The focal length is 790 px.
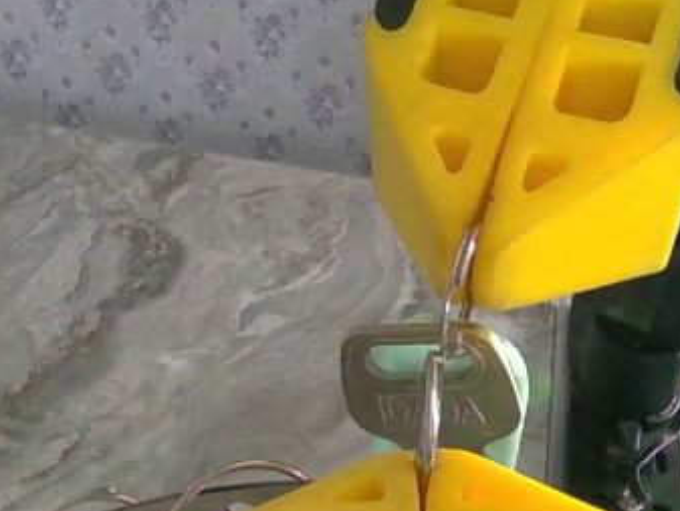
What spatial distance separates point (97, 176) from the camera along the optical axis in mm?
734

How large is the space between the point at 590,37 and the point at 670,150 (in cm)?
2.0

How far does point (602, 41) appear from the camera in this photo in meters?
0.104

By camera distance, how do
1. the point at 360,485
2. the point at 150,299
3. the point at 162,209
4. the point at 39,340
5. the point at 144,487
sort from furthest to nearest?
the point at 162,209, the point at 150,299, the point at 39,340, the point at 144,487, the point at 360,485

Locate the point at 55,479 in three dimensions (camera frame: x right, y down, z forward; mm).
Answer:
(-155, 122, 457)

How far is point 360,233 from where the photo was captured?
2.204ft

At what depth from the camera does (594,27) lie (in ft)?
0.359

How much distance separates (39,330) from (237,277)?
0.141 m

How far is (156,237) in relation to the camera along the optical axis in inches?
25.79

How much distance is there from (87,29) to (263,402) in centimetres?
51.5

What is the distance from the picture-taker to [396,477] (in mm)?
83

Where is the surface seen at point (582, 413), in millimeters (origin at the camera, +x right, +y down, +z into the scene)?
(151, 98, 487)

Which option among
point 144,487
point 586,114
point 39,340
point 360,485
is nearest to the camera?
point 360,485

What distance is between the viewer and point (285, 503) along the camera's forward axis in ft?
0.258

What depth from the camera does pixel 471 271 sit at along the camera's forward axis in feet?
0.328

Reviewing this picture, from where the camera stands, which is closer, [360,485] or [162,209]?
[360,485]

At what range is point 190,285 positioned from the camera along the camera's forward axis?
1.985 ft

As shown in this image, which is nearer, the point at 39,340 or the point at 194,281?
the point at 39,340

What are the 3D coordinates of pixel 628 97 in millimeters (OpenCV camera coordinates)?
(40, -22, 105)

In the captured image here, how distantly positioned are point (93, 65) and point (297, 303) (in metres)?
0.429

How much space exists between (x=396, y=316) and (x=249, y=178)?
23.3 centimetres

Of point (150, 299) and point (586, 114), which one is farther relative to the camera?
point (150, 299)

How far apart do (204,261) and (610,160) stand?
1.807ft
